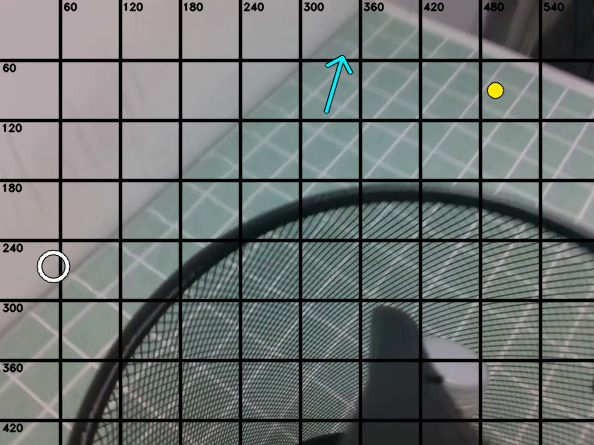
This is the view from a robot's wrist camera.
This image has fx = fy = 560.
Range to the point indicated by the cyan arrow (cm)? 71.7 cm
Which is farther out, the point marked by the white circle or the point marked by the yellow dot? the point marked by the yellow dot
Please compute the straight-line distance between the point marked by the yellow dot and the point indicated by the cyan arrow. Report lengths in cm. 19.0 cm
